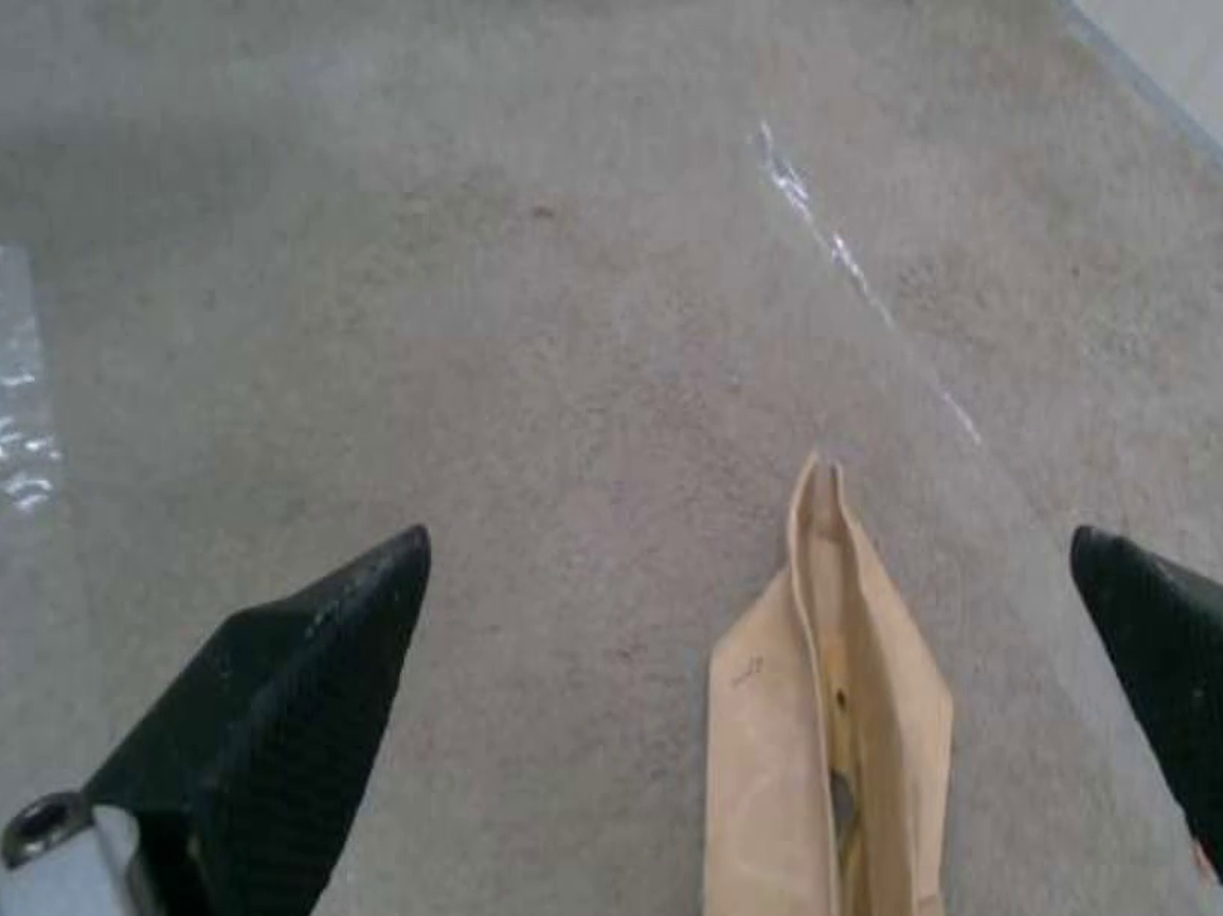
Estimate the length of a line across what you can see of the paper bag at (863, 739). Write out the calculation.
True size ≈ 9.5 cm
Edge pixels: (708, 739), (950, 739)
Size in pixels = 950 - 708 = 242 px
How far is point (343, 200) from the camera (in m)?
0.370
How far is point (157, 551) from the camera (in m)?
0.274
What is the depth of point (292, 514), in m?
0.290
